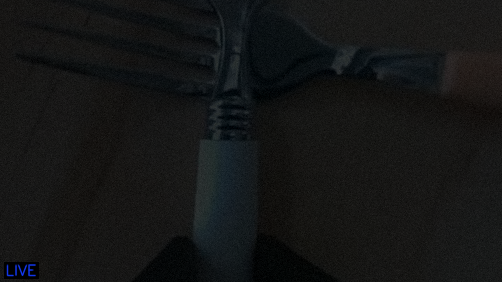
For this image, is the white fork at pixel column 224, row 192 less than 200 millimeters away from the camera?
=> Yes.
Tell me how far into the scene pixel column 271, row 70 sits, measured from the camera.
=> 96 millimeters or so.
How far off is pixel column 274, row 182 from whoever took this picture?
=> 98 millimeters, roughly.
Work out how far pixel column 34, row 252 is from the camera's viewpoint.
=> It's 92 millimeters away.
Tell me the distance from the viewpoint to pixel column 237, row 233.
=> It's roughly 92 millimeters from the lens.
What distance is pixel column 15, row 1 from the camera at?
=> Somewhere near 91 millimeters.
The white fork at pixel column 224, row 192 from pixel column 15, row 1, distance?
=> Around 59 millimeters, point to point.
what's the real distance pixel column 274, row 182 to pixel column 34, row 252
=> ~55 millimeters
